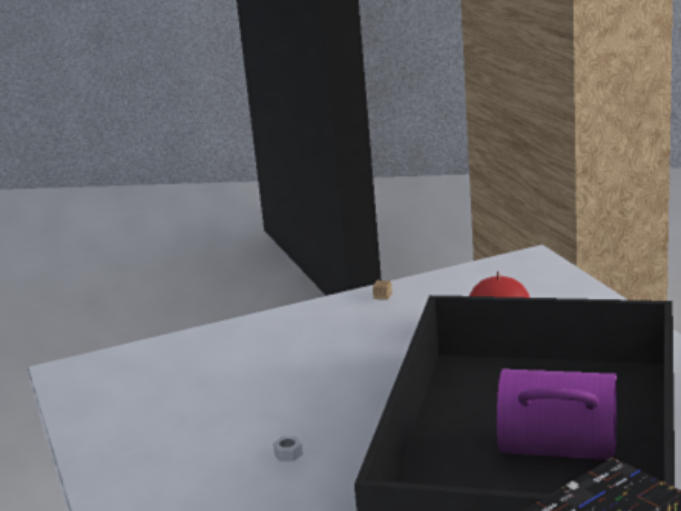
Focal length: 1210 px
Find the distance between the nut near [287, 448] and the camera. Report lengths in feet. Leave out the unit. 4.0
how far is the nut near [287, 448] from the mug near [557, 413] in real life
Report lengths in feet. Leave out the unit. 0.9
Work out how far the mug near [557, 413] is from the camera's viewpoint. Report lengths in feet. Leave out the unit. 3.7
